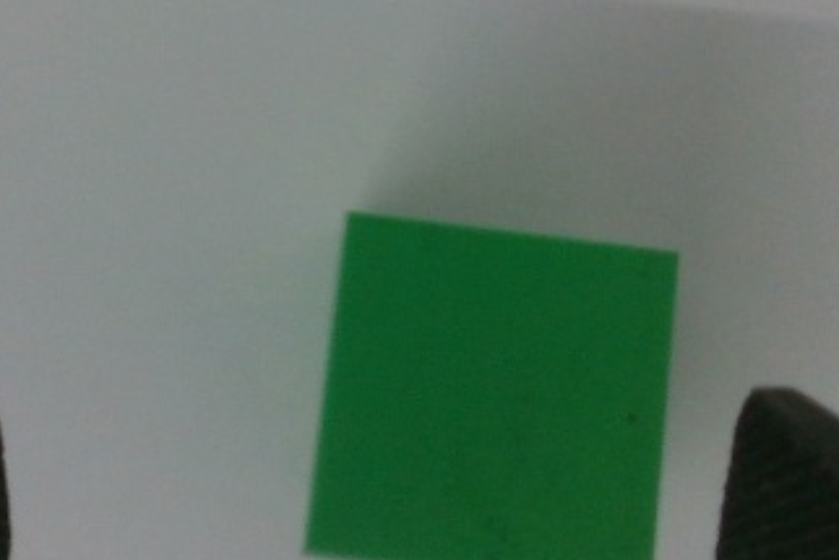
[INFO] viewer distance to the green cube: 177 mm
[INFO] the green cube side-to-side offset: 25 mm to the right
